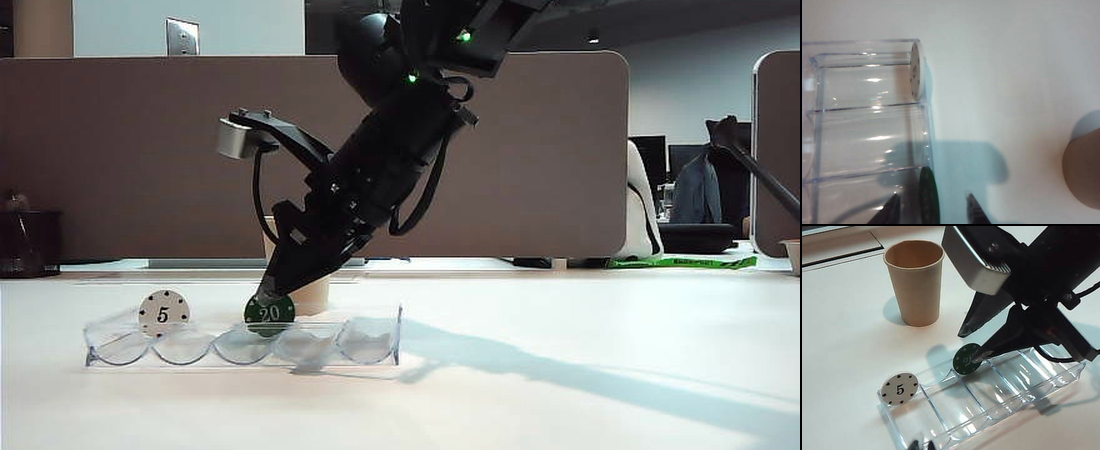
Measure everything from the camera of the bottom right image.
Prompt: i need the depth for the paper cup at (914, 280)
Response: 34.8 cm

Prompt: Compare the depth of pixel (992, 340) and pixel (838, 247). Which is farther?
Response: Pixel (838, 247)

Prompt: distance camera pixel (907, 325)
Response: 40.8 cm

